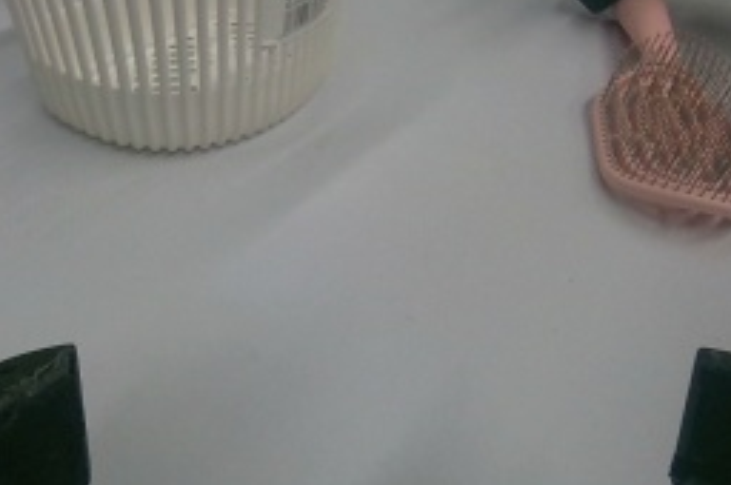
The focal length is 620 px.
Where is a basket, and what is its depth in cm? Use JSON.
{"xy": [172, 64], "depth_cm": 23.6}
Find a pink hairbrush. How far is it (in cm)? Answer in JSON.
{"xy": [681, 149], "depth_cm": 29.8}
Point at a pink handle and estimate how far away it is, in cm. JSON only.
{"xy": [643, 12], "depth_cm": 36.3}
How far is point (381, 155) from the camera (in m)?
0.288
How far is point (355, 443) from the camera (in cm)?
19.5
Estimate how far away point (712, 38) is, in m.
0.404
